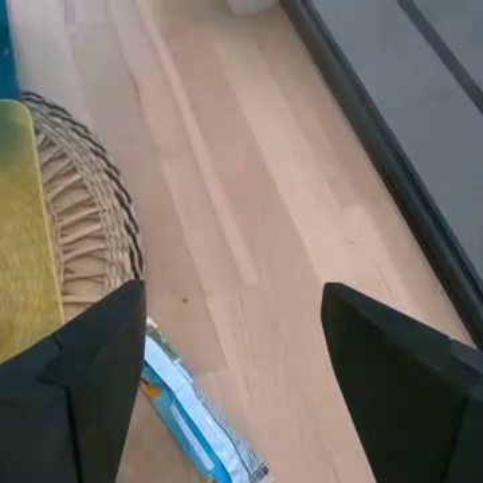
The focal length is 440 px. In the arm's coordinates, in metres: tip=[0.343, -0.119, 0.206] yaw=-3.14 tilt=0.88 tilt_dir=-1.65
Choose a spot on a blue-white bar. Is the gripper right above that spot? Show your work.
Blue-white bar: pixel (192, 405)
Where the gripper would land: (181, 416)
Error right in the picture ≈ 0.007 m
Error up in the picture ≈ 0.007 m
Picture right, in the arm's axes = (cos(yaw), sin(yaw)) = (cos(-3.14), sin(-3.14)) = (-1.000, -0.002)
Picture up, in the arm's axes = (-sin(yaw), cos(yaw)) = (0.002, -1.000)
Move = error right × picture right + error up × picture up = 0.007 × (-1.000, -0.002) + 0.007 × (0.002, -1.000) = (-0.007, -0.007) m
New position = tip + move = (0.343, -0.119) + (-0.007, -0.007) = (0.336, -0.126) m
Length of the move = √((-0.007)² + (-0.007)²) = 0.010 m
Lined up (within 0.02 m)? 0.010 < 0.02, so yes
